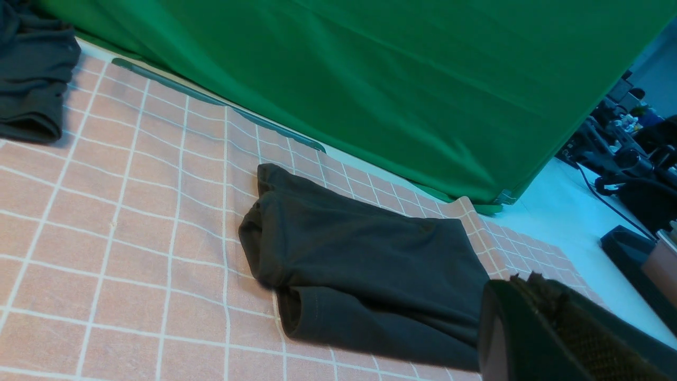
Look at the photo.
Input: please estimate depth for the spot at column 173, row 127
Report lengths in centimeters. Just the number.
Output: 52.8
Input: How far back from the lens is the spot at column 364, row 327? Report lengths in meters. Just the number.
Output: 0.425
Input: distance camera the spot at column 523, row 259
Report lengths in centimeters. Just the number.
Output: 83.2
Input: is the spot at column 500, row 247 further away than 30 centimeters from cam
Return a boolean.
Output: true
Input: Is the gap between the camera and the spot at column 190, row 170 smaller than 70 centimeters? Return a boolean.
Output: true
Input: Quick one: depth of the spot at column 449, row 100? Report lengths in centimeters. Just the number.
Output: 71.8
